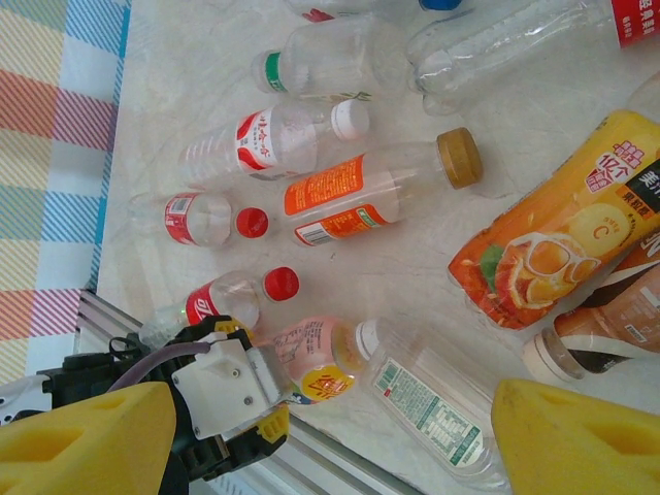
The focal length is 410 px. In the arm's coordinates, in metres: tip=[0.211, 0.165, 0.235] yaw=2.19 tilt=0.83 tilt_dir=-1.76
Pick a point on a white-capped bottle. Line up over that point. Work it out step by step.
White-capped bottle: at (294, 138)
Going straight down, the gripper lands at: (524, 331)
Offset right in the picture ~ -0.169 m
Offset up in the picture ~ 0.157 m
Picture right, in the arm's axes = (cos(yaw), sin(yaw)) = (cos(2.19), sin(2.19)) = (-0.580, 0.814)
Picture up, in the arm's axes = (-sin(yaw), cos(yaw)) = (-0.814, -0.580)
Move = offset right * picture right + offset up * picture up = -0.169 * (-0.580, 0.814) + 0.157 * (-0.814, -0.580) = (-0.030, -0.229) m
Target = tip + move = (0.211, 0.165) + (-0.030, -0.229) = (0.181, -0.064) m
Length of the move = sqrt((-0.030)**2 + (-0.229)**2) = 0.231 m
Lined up to begin with (within 0.02 m)? 0.231 >= 0.02, so no
